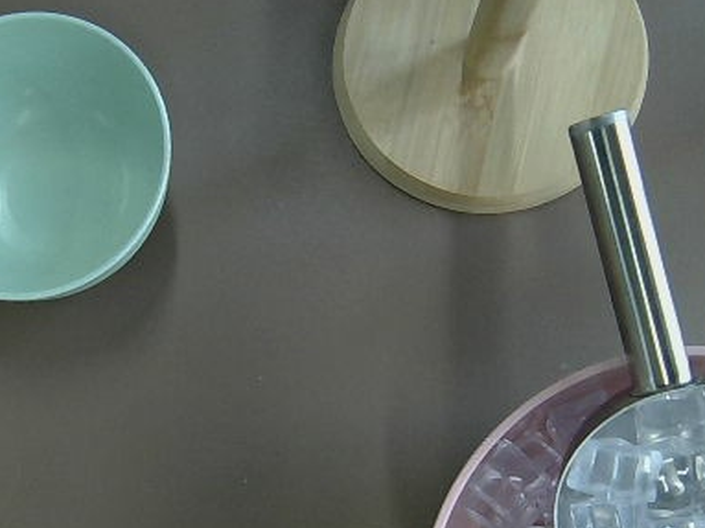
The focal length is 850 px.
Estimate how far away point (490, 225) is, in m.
0.415
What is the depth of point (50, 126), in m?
0.427
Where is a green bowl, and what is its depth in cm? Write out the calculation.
Location: (24, 151)
Edge pixels: (25, 13), (25, 298)
Span in the image = 298 - 13 = 285 px
Actual span ~ 13.1 cm
Depth = focal length * actual span / span in the image = 850 * 13.1 / 285 = 39.1 cm
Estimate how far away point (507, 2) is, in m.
0.344
